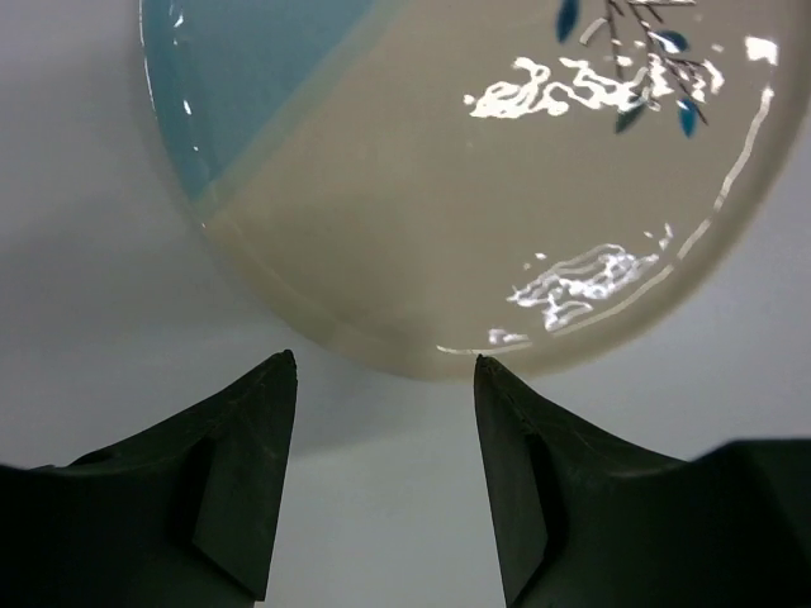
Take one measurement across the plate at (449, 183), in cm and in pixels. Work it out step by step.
Physical span ≈ 20.1 cm
Opposite edges: (185, 188), (767, 188)
Span in the image = 767 - 185 = 582 px
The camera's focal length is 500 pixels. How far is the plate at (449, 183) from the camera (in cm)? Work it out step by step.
Distance from the camera = focal length * physical span / span in the image = 500 * 20.1 / 582 = 17.3 cm
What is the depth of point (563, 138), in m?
0.162
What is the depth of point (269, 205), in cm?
16.2
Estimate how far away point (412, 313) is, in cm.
17.9
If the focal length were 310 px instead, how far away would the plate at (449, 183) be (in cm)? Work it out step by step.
Distance from the camera = focal length * physical span / span in the image = 310 * 20.1 / 582 = 10.7 cm
